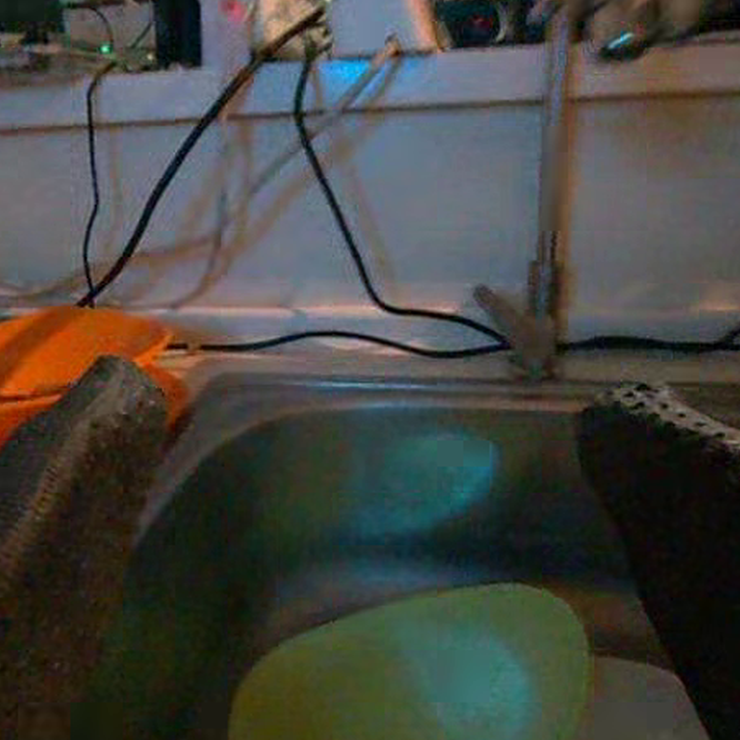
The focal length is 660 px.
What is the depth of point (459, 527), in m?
0.517
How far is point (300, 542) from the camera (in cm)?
51.2
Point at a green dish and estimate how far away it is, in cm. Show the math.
Position in the image: (415, 681)
Edge pixels: (252, 668), (591, 668)
Size in pixels = 591 - 252 = 339 px
Physical size ~ 22.8 cm
Distance from the camera = focal length * physical size / size in pixels = 660 * 22.8 / 339 = 44.4 cm
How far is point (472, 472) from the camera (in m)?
0.502
